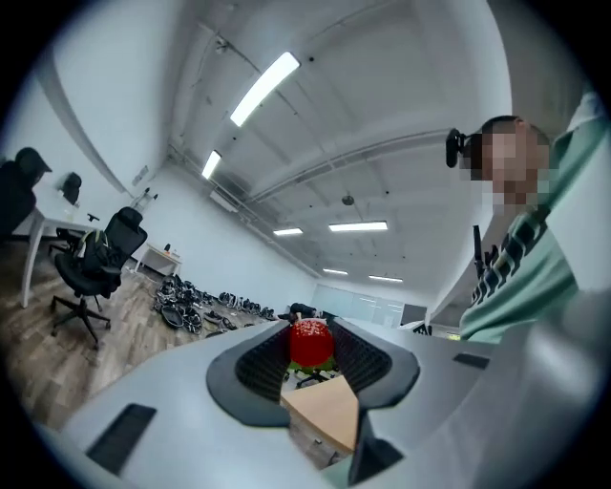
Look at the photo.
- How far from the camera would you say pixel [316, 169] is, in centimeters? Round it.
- 260 centimeters.
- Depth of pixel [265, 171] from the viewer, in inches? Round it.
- 121 inches.
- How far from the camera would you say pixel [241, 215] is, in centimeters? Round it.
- 427 centimeters.
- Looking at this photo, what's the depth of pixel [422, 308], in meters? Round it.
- 4.23 meters.
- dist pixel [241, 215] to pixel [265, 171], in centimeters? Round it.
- 183 centimeters.
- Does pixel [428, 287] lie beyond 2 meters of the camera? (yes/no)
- Yes.
